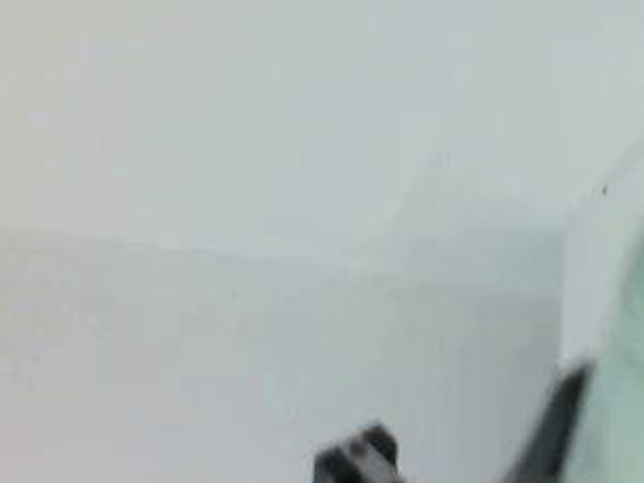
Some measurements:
the surface at (x=411, y=220) distance to camera:
1.39 m
measured depth of the surface at (x=177, y=147):
1.28 m
measured distance the surface at (x=443, y=445) to the surface at (x=411, y=220):
0.28 m
range to the surface at (x=483, y=352):
1.52 m
the surface at (x=443, y=445) z distance from camera:
1.47 m
the surface at (x=3, y=3) depth value:
1.06 m
